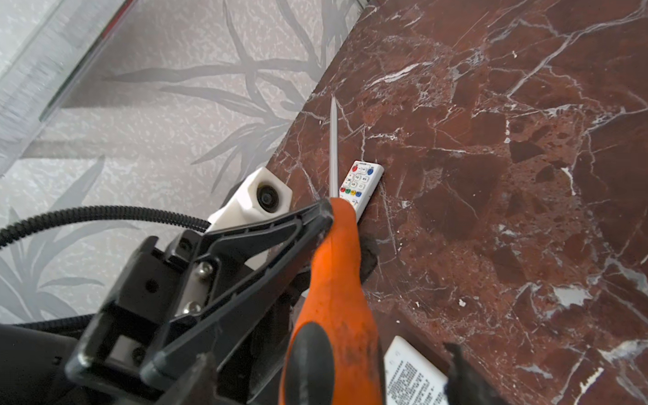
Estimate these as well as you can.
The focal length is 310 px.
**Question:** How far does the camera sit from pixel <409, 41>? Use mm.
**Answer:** Close to 500 mm.

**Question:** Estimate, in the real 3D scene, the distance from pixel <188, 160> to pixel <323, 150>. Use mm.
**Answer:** 302 mm

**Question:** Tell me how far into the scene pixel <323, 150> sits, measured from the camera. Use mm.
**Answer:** That's 533 mm.

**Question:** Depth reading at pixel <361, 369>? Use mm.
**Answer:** I'd say 83 mm.

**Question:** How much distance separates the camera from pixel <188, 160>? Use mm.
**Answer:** The camera is 644 mm from pixel <188, 160>.

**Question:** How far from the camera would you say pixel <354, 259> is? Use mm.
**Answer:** That's 113 mm.

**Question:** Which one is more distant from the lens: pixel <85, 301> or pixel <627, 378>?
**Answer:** I think pixel <85, 301>.

